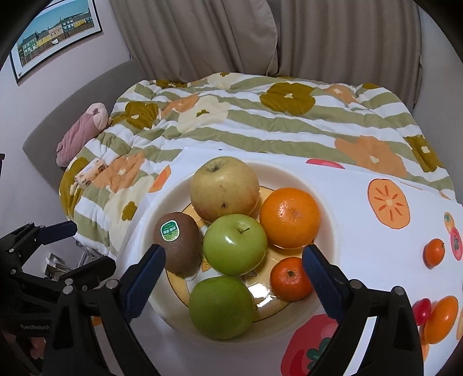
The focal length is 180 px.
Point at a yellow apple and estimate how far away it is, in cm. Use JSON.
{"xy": [224, 191], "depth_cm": 15.3}
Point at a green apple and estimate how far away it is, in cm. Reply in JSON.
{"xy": [234, 244], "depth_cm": 12.8}
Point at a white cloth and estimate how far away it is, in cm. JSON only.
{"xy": [376, 255], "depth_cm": 14.3}
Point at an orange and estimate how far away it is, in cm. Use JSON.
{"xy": [290, 217], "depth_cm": 14.0}
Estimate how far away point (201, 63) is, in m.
0.982
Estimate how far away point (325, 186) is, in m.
0.209
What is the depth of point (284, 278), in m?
0.125
